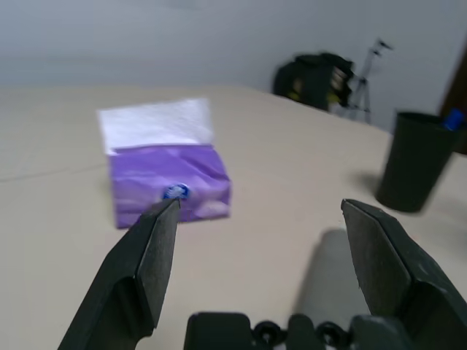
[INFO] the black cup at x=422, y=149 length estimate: 13.0 centimetres
